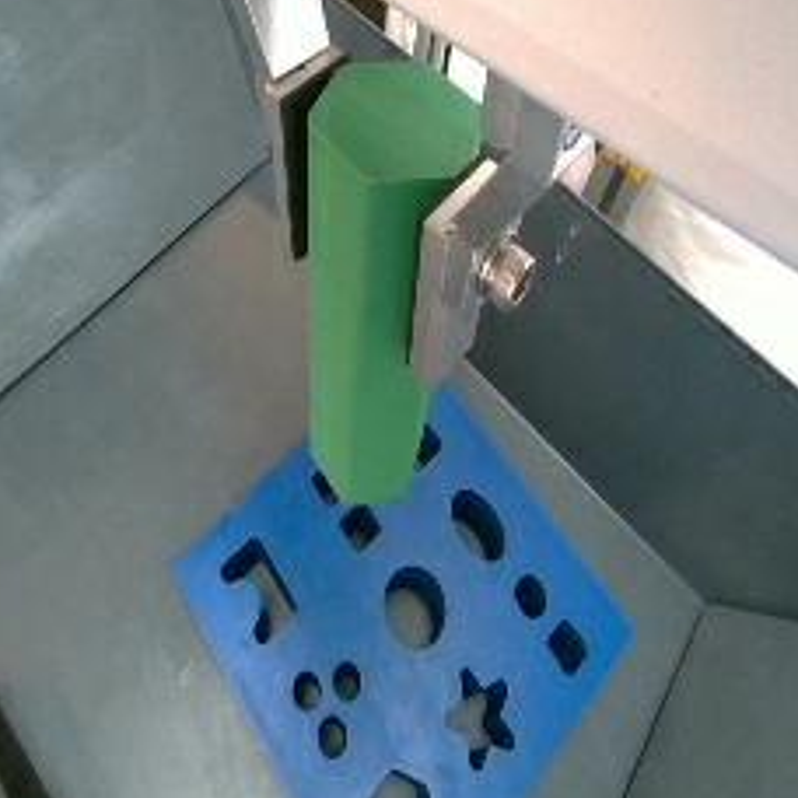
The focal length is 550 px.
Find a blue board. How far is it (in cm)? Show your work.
Position in the image: (495, 642)
Edges: (260, 745), (551, 527)
Apparent size = sqrt((551 - 260)**2 + (745 - 527)**2) = 364 px
Actual size ~ 23.0 cm
Depth = focal length * actual size / apparent size = 550 * 23.0 / 364 = 34.8 cm
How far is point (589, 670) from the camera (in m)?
0.36
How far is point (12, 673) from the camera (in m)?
0.39
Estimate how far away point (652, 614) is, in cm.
42.8
